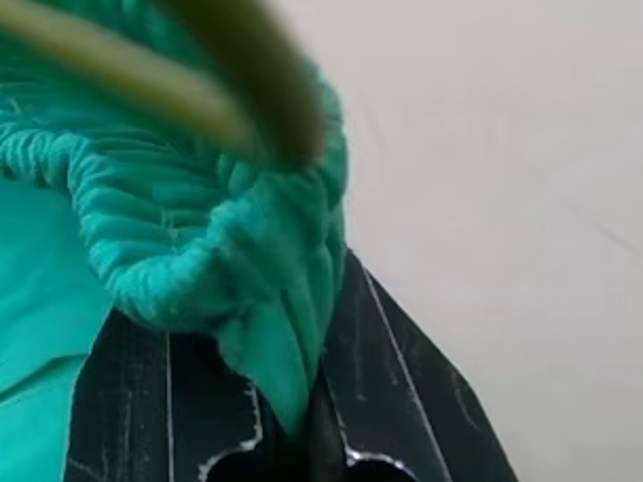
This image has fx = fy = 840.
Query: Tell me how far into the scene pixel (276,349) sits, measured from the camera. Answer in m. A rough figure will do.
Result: 0.06
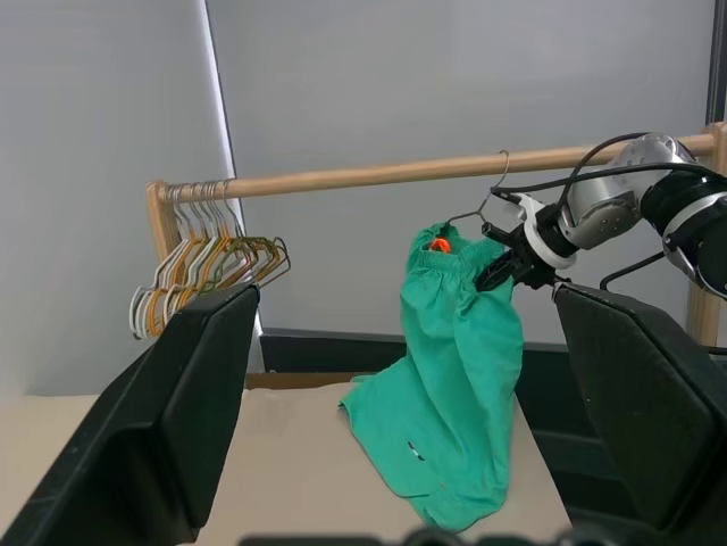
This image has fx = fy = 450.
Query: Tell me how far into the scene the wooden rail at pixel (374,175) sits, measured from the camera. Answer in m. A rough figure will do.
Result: 0.62
